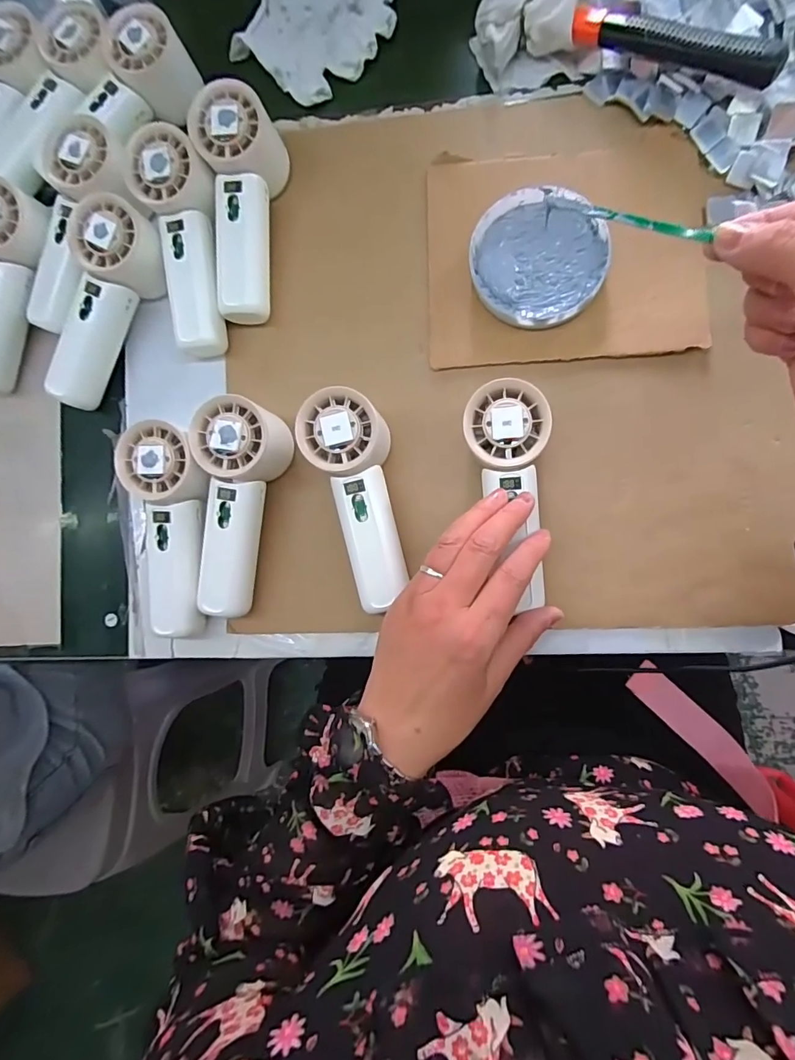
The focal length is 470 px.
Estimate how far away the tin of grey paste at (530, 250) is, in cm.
35.4
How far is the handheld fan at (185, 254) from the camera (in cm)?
36.5
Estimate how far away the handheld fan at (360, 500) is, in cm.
34.7
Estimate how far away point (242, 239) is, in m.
0.34
